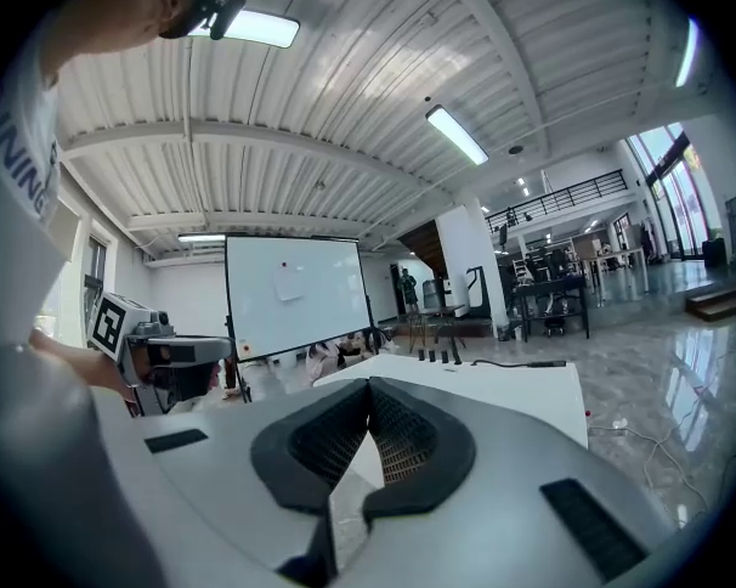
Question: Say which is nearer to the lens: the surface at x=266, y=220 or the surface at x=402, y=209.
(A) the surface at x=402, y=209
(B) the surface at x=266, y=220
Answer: (B) the surface at x=266, y=220

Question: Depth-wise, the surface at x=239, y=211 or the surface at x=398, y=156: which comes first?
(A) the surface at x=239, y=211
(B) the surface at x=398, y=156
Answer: (B) the surface at x=398, y=156

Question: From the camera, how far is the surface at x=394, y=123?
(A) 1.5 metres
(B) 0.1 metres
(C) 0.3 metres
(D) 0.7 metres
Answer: (A) 1.5 metres

